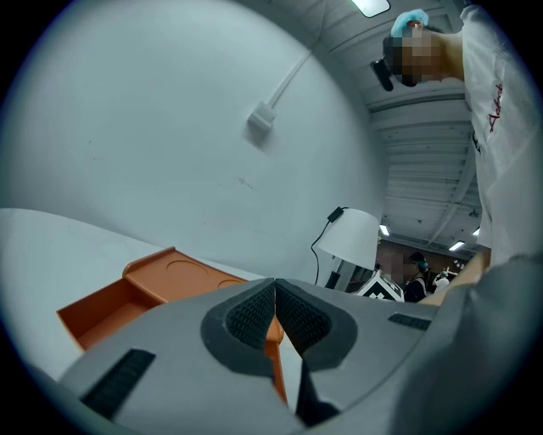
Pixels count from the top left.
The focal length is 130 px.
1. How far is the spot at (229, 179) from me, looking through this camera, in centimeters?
Around 42.6 cm
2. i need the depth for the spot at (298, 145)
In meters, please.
Around 0.563 m
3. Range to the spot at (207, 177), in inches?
Around 15.2 in
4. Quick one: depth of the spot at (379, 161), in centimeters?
Around 131.2 cm
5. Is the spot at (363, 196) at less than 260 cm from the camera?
Yes
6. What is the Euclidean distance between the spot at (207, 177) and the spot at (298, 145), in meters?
Around 0.433 m
